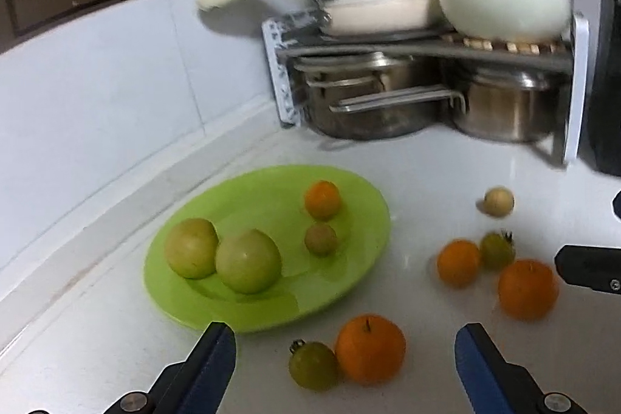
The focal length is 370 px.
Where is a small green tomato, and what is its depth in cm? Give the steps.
Location: (313, 365)
Edge pixels: (288, 364), (339, 368)
Apparent size = √((339 - 288)² + (368 - 364)²) = 51 px
Real size ≈ 3.0 cm
Depth = focal length × real size / apparent size = 370 × 3.0 / 51 = 21.8 cm
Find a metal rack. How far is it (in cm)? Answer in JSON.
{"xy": [576, 86], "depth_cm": 30.0}
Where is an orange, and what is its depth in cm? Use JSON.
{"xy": [370, 349], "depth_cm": 19.8}
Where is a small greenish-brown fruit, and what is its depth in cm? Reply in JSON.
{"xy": [321, 238], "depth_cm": 29.4}
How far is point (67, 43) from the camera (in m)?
0.262
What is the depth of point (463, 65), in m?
0.421
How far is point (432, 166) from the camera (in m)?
0.411
